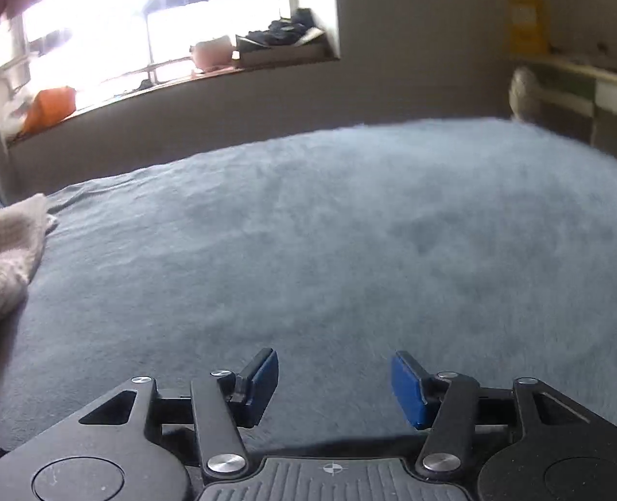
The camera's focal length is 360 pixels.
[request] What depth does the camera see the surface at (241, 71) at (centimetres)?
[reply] 118.2
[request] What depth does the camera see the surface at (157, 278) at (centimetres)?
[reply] 30.7
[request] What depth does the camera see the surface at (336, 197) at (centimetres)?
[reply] 40.4
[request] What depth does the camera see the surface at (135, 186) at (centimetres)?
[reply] 55.6
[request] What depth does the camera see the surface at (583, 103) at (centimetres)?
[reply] 90.8
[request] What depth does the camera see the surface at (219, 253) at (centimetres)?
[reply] 32.7
